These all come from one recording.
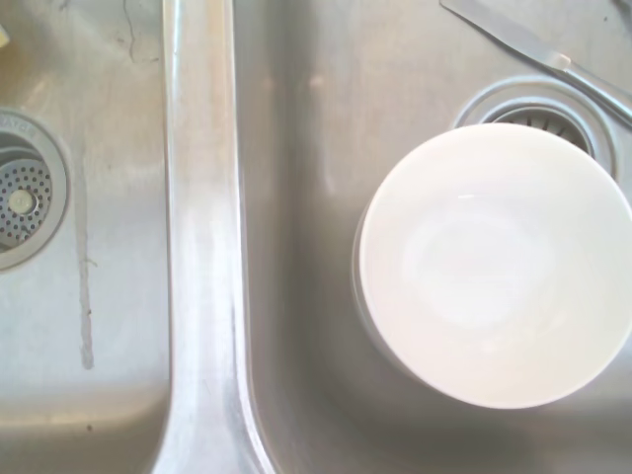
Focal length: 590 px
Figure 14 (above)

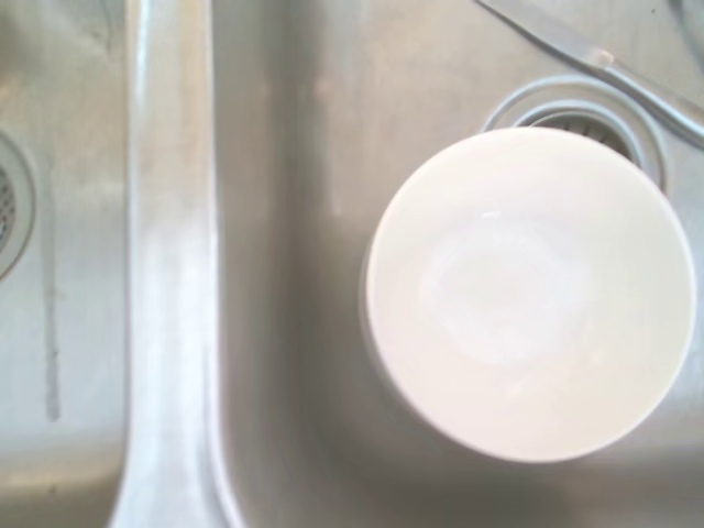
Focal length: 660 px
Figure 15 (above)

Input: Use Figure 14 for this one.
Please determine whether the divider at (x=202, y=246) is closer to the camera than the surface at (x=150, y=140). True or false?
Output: True.
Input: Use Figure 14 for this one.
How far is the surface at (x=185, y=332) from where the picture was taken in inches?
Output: Roughly 8.9 in.
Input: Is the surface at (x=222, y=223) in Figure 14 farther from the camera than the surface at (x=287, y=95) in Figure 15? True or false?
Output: False.
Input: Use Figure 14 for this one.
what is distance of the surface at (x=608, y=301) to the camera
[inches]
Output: Roughly 12.0 in.
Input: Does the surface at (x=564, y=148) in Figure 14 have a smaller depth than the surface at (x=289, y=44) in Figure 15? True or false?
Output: True.
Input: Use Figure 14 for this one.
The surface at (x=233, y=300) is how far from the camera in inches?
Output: Roughly 8.9 in.
